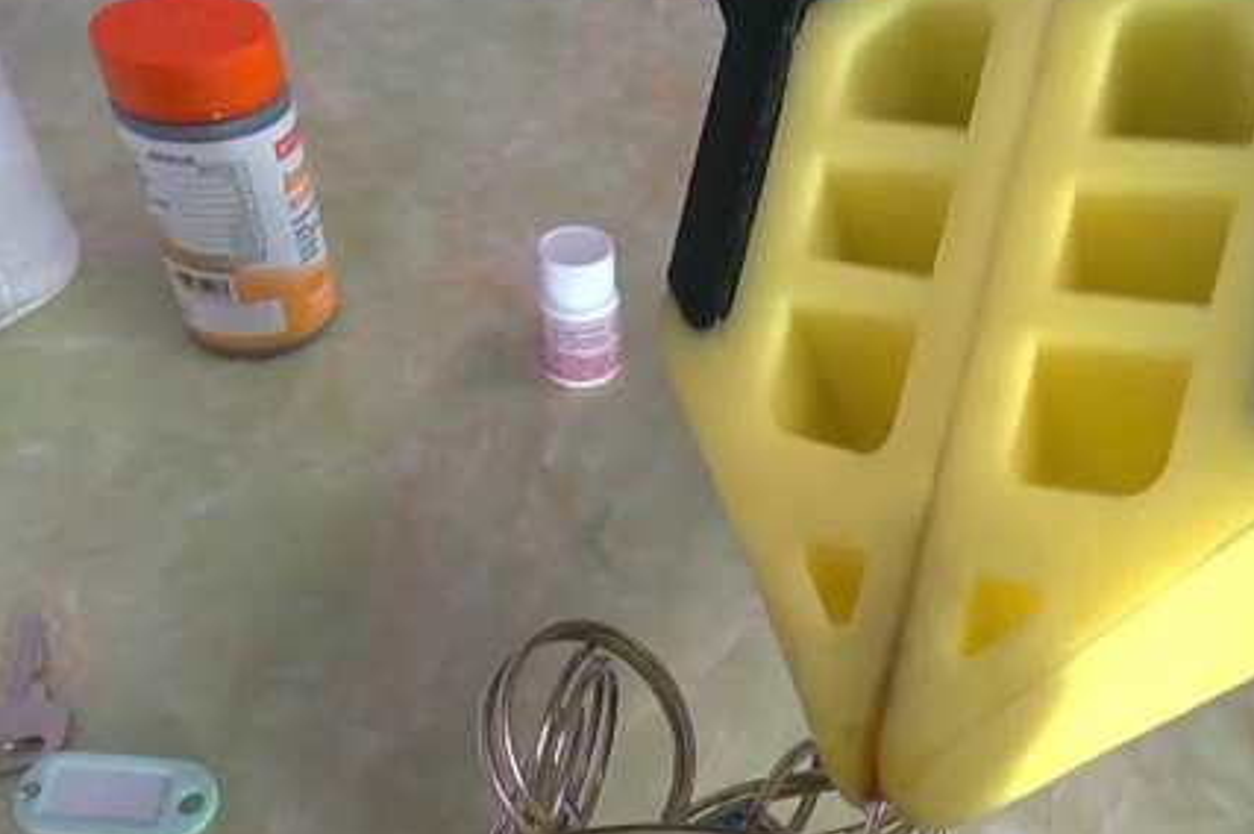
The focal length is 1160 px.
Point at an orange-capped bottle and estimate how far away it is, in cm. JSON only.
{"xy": [189, 60], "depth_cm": 33.5}
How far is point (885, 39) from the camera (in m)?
0.087
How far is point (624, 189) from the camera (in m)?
0.511
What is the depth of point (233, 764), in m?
0.302
